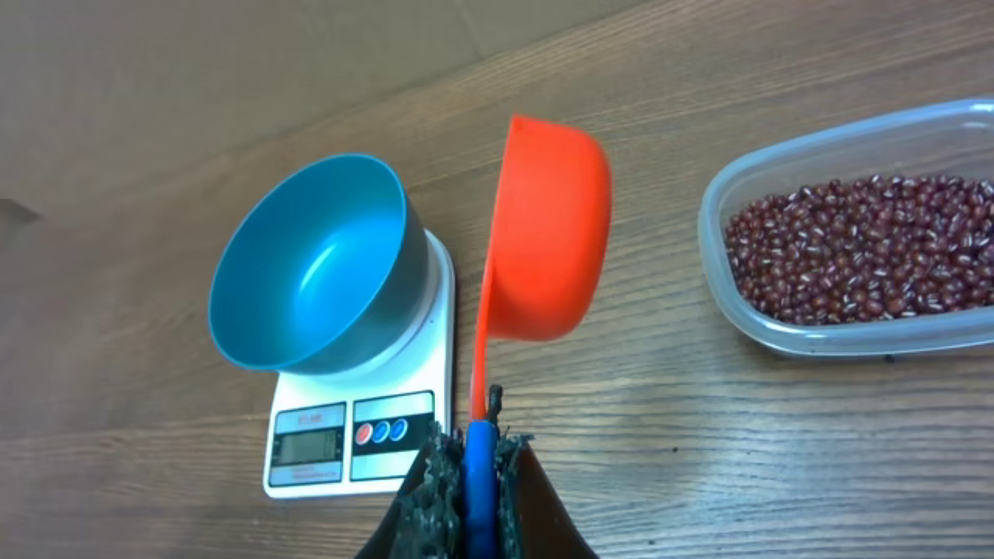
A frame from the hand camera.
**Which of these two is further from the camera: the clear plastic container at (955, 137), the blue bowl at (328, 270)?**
the blue bowl

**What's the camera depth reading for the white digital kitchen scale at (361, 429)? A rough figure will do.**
36 cm

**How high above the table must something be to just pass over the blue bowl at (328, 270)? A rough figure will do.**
11 cm

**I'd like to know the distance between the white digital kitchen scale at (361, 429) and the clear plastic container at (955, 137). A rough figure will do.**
39 cm

